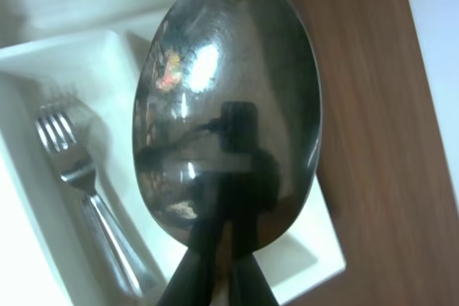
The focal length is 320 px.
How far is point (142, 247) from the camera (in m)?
0.288
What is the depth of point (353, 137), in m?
0.367
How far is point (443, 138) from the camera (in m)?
0.395
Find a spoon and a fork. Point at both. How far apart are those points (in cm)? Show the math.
Spoon: at (227, 114), depth: about 8.5 cm
Fork: at (135, 278), depth: about 28.4 cm
Offset across the image: about 15.0 cm
Depth offset = 28.4 - 8.5 = 19.9 cm
Total distance = sqrt(offset across the image^2 + depth offset^2) = sqrt(15.0^2 + 19.9^2) = 24.9 cm
